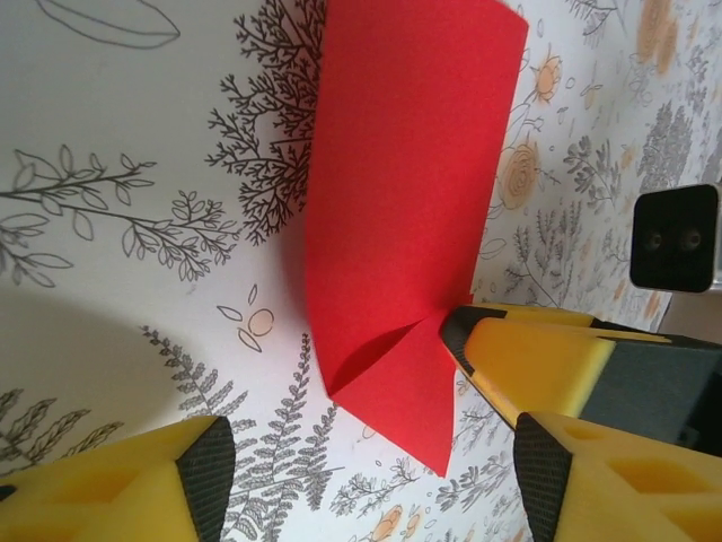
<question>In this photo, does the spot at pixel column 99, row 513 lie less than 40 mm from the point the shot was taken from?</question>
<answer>No</answer>
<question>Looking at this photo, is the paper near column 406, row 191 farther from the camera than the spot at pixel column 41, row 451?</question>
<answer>Yes</answer>
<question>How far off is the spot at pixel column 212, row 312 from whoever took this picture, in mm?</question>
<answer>That's 98 mm.</answer>
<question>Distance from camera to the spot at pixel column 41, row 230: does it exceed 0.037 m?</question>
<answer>Yes</answer>
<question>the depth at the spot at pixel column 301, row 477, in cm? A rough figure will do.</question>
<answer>Depth: 14 cm.</answer>
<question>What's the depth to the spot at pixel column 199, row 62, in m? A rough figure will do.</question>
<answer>Around 0.08 m.</answer>
